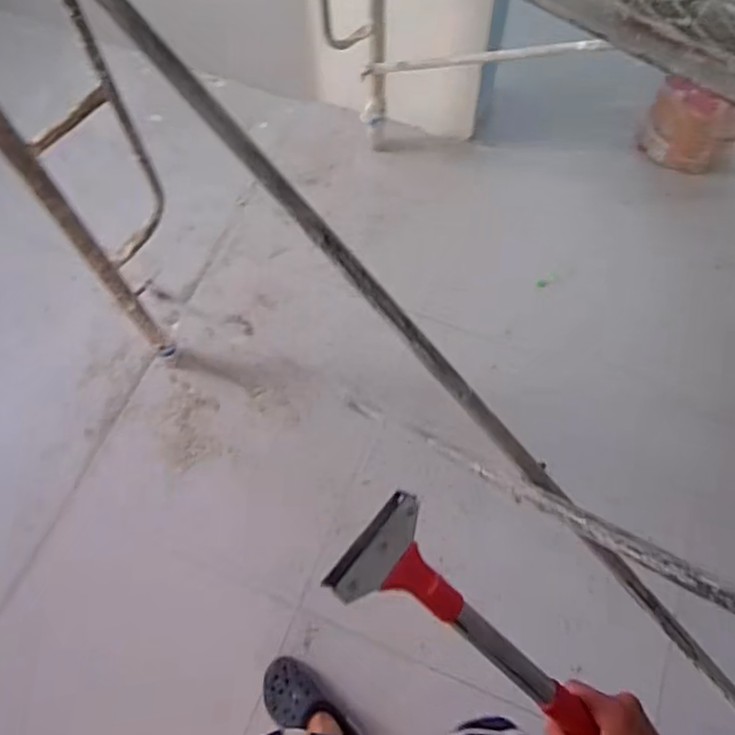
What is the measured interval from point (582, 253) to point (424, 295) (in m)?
0.580

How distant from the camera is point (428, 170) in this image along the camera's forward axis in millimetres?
2098

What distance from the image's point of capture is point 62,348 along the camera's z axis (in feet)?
6.084

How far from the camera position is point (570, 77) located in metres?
2.041

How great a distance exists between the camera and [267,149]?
2025 mm

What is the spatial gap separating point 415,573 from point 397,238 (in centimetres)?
172.0

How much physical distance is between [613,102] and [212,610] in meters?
1.885

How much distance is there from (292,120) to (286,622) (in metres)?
1.515

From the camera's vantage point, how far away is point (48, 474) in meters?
1.765

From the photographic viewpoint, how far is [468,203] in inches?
93.10

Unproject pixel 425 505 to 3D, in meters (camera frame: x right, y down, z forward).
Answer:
(0.151, 0.355, 1.731)

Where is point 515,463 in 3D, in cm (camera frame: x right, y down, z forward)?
(15.6, 9.9, 69.5)

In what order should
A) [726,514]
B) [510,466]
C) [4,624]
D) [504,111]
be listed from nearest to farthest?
1. [510,466]
2. [4,624]
3. [726,514]
4. [504,111]

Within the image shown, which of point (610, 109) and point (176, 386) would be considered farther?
point (610, 109)

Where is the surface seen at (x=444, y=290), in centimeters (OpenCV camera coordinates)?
(26.3, -26.5, 221.0)

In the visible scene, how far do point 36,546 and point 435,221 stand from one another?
58.95 inches

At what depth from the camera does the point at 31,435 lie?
183.0cm

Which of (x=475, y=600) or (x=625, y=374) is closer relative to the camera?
(x=475, y=600)

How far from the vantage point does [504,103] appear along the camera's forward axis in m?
2.172

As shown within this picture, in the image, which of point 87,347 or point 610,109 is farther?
point 610,109

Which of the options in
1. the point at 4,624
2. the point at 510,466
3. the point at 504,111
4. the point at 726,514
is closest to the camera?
the point at 510,466

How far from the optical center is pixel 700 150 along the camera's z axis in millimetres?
1950

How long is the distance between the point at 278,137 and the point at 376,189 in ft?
1.158
